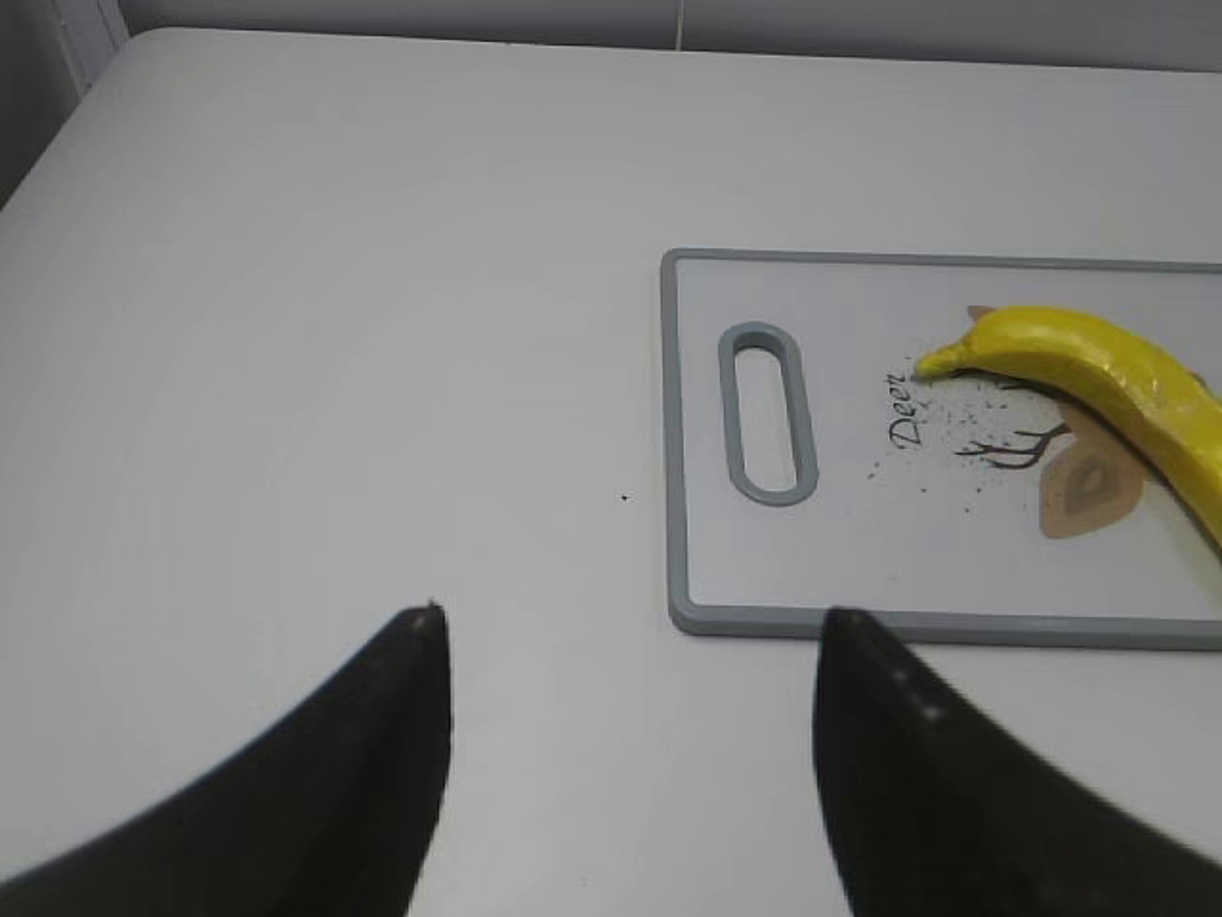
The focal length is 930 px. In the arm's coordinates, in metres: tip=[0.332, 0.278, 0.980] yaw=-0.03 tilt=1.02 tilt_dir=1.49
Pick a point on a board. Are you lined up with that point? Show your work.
Board: at (697, 480)
Where the gripper would land, going straight down: below the image
Error right in the image ≈ 0.050 m
Error up in the image ≈ 0.189 m
Image right, in the arm's axes = (cos(yaw), sin(yaw)) = (cos(-0.03), sin(-0.03)) = (1.000, -0.030)
Image up, in the arm's axes = (-sin(yaw), cos(yaw)) = (0.030, 1.000)
Move = error right · image right + error up · image up = 0.050 · (1.000, -0.030) + 0.189 · (0.030, 1.000) = (0.056, 0.188) m
Target = tip + move = (0.332, 0.278) + (0.056, 0.188) = (0.388, 0.466) m
Distance to move = √(0.056² + 0.188²) = 0.196 m
Lined up (within 0.02 m)? 0.196 ≥ 0.02, so no
